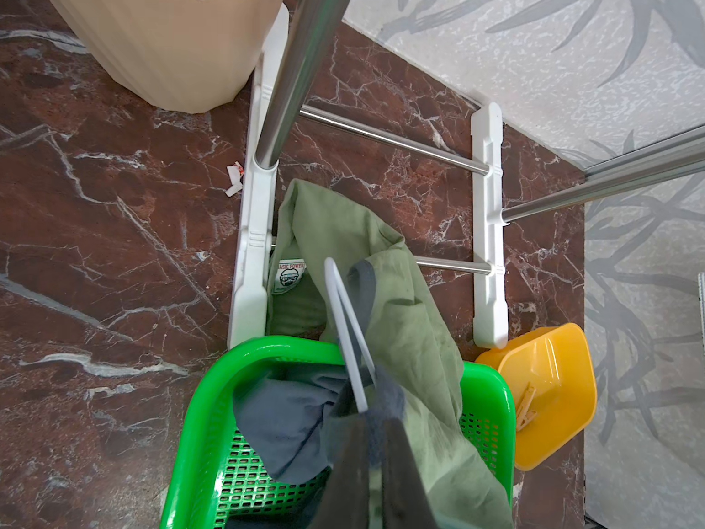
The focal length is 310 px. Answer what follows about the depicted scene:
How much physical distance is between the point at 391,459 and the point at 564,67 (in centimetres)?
64.7

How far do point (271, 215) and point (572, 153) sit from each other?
702 mm

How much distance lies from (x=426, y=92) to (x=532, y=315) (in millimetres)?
429

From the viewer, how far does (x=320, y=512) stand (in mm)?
63

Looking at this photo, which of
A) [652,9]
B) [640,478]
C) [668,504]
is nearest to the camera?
[652,9]

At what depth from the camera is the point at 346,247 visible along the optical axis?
0.343m

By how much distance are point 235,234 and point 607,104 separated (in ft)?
2.251

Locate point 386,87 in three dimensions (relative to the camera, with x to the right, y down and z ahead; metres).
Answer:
(0.055, -0.260, 0.475)

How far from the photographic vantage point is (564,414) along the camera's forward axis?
51.8 centimetres

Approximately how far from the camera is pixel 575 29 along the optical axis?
0.426m

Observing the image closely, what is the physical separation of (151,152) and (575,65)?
0.631 metres

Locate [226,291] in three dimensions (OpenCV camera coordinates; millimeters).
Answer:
(-139, 28, 356)

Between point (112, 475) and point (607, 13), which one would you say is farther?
point (607, 13)

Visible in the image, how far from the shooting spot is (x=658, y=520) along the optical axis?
0.519 metres

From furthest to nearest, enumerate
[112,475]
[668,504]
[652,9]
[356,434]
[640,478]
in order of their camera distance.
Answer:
[640,478], [668,504], [652,9], [112,475], [356,434]

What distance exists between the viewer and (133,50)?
0.244 meters

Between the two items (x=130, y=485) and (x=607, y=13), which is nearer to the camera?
(x=130, y=485)

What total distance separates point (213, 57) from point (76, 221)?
0.646 feet

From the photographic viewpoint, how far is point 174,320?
0.335 metres

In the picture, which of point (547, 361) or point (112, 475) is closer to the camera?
point (112, 475)

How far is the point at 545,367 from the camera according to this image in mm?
554

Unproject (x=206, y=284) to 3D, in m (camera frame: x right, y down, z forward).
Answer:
(-0.158, 0.020, 0.349)

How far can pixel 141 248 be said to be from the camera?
33.0 centimetres
